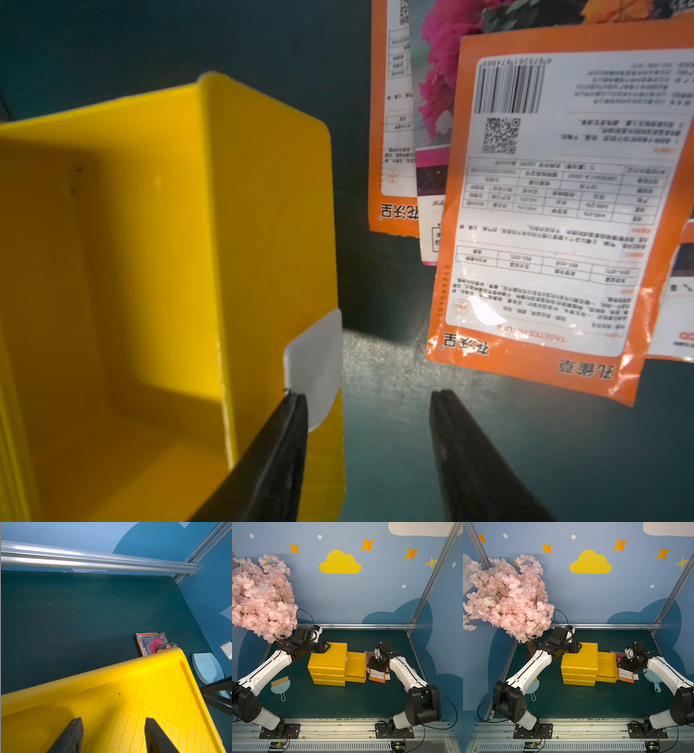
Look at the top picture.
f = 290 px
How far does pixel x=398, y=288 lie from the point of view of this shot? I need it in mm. 206 millimetres
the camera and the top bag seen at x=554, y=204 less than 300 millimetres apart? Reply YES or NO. YES
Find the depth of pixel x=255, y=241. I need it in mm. 97 millimetres
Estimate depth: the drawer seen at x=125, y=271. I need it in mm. 199 millimetres
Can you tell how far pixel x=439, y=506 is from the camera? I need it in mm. 225 millimetres
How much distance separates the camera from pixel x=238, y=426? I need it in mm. 91 millimetres
